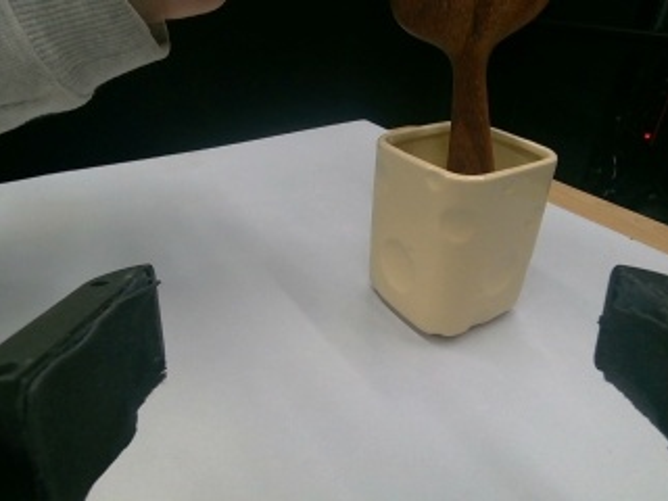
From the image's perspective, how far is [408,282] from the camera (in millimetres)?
271

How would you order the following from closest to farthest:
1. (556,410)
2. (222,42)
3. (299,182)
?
(556,410) < (299,182) < (222,42)

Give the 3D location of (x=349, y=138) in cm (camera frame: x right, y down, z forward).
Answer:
(2.1, -14.6, 59.4)

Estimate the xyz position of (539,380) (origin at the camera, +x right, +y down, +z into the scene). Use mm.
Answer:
(116, 74, 253)

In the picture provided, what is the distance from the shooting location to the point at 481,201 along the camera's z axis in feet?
0.743

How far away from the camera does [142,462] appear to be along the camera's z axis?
8.28 inches

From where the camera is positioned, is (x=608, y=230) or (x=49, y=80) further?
(x=608, y=230)

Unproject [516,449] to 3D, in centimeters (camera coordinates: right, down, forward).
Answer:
(8.8, 9.6, 21.6)

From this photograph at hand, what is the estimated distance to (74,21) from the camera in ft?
0.755

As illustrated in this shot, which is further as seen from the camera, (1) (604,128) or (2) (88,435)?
(1) (604,128)

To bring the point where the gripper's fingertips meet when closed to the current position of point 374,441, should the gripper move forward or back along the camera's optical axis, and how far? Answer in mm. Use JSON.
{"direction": "forward", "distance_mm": 108}

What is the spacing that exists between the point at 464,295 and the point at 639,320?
0.611 ft

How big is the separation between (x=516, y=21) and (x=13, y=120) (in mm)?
278

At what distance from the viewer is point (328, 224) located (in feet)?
1.327

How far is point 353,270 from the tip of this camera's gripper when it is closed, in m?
0.232

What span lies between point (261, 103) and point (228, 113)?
0.208 ft

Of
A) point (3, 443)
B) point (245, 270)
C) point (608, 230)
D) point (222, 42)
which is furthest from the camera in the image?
point (222, 42)

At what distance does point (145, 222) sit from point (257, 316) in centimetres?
17.0

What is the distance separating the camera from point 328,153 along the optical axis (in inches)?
21.60

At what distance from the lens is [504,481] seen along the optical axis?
0.203 meters

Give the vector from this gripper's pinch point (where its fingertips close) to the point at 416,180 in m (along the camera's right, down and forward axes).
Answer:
(0.033, -0.043, 0.127)

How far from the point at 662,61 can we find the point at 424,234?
191.5 centimetres

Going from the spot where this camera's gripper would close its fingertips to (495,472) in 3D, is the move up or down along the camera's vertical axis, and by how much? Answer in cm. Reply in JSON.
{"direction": "down", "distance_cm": 9.6}

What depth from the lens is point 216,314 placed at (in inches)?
11.80

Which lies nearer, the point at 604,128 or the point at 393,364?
the point at 393,364

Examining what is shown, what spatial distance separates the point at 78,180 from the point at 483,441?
17.86 inches

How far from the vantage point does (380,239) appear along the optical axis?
28.4 cm
